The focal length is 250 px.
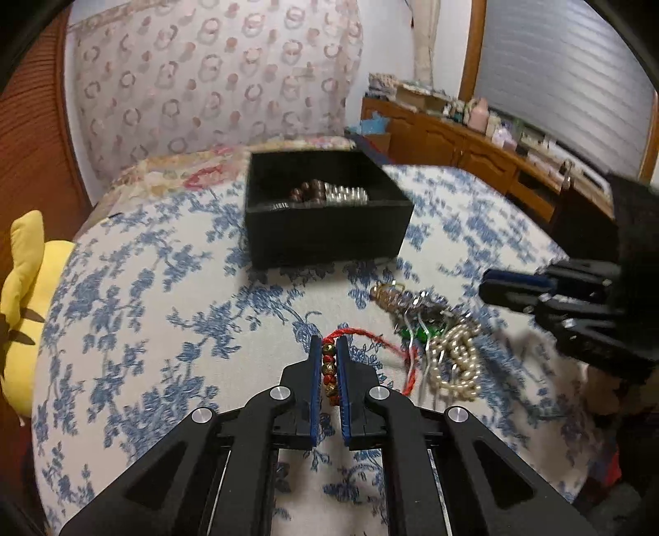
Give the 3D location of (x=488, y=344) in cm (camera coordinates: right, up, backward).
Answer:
(12.5, -5.0, -16.6)

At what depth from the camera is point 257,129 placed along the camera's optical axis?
1714 millimetres

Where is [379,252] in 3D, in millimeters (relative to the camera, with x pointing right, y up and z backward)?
(44, 24, -215)

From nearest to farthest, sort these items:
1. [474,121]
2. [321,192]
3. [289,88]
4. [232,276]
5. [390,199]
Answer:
[232,276] < [390,199] < [321,192] < [474,121] < [289,88]

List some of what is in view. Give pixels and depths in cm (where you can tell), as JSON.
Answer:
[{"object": "wooden sideboard", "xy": [474, 153], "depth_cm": 114.6}, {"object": "yellow plush toy", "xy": [25, 264]}, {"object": "black open box", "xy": [325, 223], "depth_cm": 17.9}, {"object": "red cord bracelet", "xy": [330, 371]}]

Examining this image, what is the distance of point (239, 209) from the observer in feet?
0.85

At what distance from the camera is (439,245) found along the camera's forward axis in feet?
0.80

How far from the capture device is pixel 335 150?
0.26 metres

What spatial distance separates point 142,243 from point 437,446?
0.962 feet

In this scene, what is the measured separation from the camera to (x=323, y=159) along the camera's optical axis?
10.27 inches

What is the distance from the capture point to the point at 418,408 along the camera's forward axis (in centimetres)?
7.0

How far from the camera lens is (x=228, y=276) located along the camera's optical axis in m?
0.19

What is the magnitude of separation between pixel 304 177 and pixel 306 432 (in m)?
0.26

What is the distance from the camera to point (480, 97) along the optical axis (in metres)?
1.28

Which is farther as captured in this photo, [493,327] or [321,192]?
[321,192]

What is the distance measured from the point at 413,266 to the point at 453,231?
0.311 feet

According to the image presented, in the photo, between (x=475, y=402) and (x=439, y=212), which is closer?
(x=475, y=402)

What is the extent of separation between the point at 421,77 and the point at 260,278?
88.39 inches
